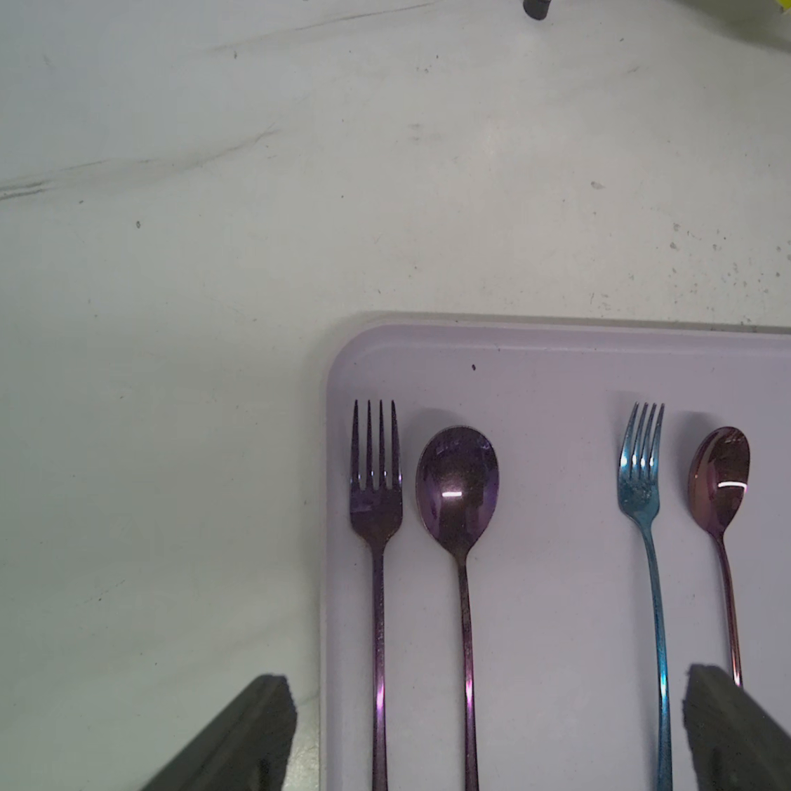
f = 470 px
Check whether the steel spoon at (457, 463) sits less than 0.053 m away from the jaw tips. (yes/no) no
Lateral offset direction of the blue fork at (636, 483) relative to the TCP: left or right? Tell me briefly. Hmm, right.
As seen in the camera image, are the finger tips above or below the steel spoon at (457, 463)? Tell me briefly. In the camera image, the finger tips are below the steel spoon at (457, 463).
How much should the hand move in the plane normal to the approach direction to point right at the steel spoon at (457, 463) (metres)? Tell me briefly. You'd move 0.001 m to the right and 0.026 m down.
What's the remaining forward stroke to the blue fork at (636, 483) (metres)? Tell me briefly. About 0.148 m.
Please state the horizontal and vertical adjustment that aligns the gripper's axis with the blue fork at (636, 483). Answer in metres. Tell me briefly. Move 0.097 m to the right and 0.055 m down.
